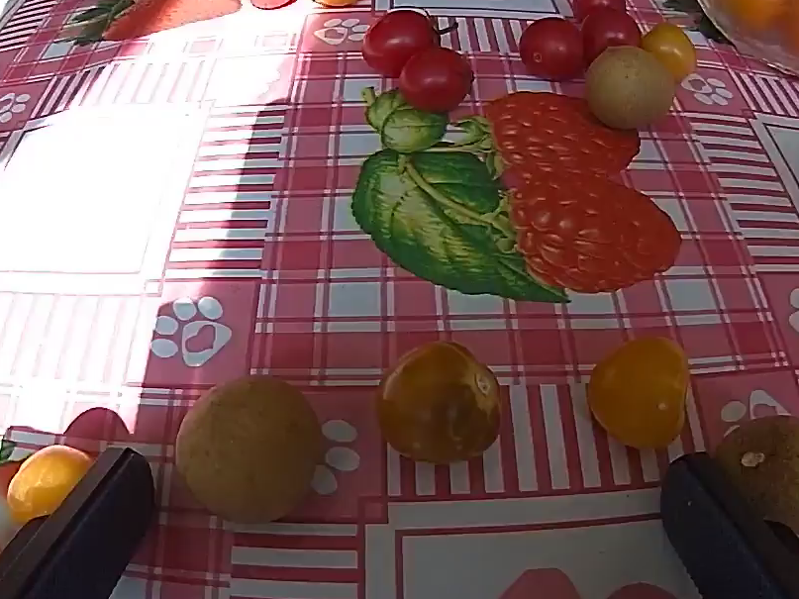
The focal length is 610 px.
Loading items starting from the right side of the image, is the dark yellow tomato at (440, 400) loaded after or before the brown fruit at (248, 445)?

before

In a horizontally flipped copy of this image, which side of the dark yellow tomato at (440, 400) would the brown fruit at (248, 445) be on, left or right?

right

